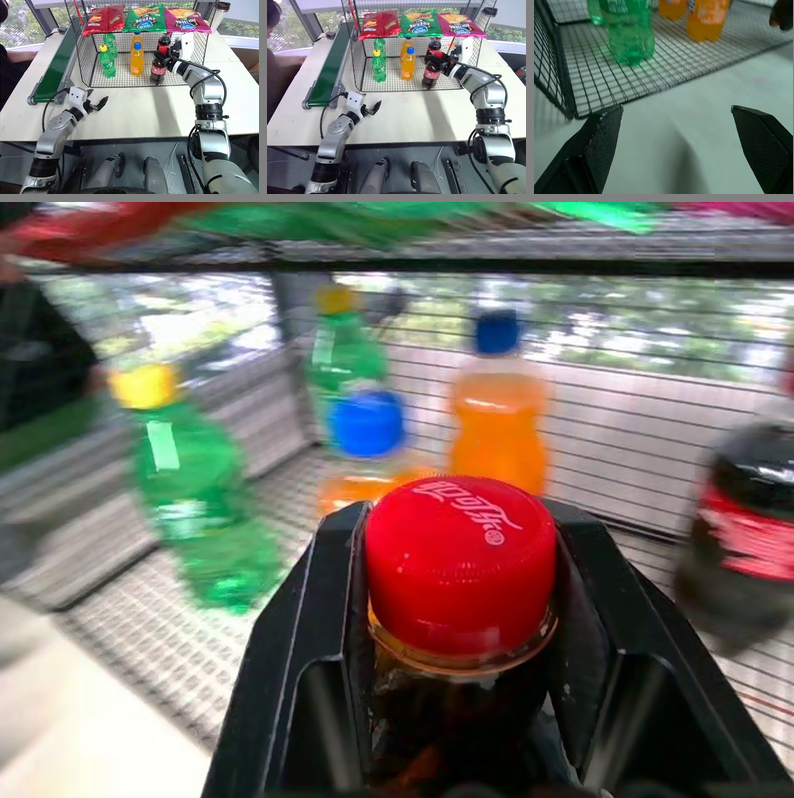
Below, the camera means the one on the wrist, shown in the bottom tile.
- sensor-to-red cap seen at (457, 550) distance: 7.1 centimetres.
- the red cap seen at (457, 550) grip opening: 2.8 centimetres.
